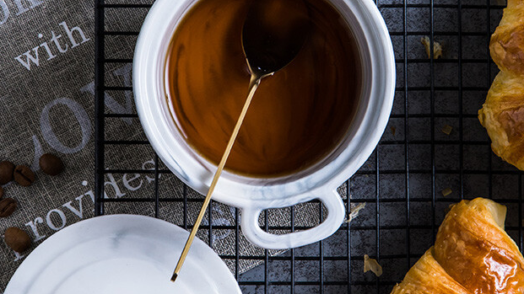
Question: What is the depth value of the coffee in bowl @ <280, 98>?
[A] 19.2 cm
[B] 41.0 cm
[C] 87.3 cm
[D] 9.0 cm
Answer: [B]

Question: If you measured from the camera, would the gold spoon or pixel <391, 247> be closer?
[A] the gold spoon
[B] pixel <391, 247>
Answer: [A]

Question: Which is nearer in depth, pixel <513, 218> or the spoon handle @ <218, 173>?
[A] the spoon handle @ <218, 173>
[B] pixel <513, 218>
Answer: [A]

